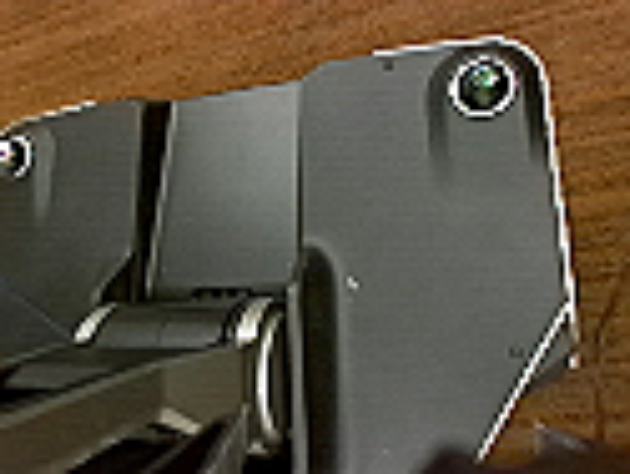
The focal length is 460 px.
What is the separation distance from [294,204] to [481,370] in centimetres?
23.6

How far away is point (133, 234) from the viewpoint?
0.50 m

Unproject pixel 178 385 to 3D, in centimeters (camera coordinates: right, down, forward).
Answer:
(-8.1, 8.9, 27.4)

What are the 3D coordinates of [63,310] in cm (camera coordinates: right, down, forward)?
(-28.1, 8.2, 51.3)

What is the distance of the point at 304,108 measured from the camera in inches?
18.00

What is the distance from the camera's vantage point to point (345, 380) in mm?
408

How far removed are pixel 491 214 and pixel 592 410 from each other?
0.36 m

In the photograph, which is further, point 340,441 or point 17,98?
point 17,98

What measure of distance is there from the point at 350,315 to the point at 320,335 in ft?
0.11

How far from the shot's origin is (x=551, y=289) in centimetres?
37.7

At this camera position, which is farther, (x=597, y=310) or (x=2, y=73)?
(x=2, y=73)

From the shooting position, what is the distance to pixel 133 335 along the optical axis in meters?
0.37

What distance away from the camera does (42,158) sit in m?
0.55

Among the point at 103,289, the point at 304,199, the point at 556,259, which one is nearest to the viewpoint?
the point at 556,259

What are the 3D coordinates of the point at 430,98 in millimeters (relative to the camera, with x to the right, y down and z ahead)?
(107, -128, 419)

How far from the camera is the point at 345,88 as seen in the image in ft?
1.47

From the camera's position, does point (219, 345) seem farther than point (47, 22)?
No

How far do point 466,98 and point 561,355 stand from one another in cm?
23.7

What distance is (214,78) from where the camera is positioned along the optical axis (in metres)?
0.59

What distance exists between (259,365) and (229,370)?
0.094 feet

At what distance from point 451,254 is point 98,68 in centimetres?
64.1

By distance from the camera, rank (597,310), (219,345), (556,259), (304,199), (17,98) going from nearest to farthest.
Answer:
1. (219,345)
2. (556,259)
3. (304,199)
4. (597,310)
5. (17,98)

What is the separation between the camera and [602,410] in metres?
0.58
